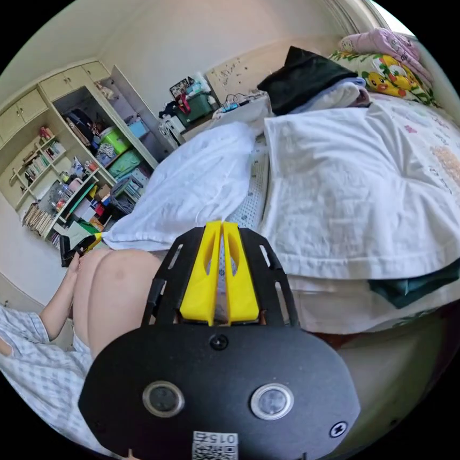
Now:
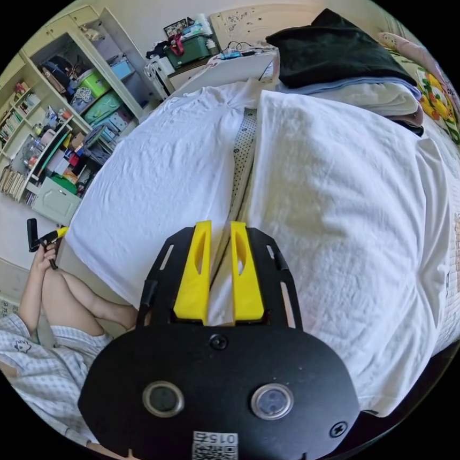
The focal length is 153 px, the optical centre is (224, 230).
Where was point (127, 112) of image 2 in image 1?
[147, 168]
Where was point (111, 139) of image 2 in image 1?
[135, 192]
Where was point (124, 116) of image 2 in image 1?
[145, 172]
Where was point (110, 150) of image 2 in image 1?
[134, 201]
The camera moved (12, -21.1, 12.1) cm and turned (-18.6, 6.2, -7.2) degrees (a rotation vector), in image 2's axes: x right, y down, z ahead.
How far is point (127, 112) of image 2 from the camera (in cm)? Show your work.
In image 1: (147, 168)
Lens distortion: too large to triangulate
Depth by eye ~ 245.0 cm
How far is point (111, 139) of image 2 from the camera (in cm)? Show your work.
In image 1: (135, 192)
Lens distortion: too large to triangulate
Depth by eye ~ 225.3 cm
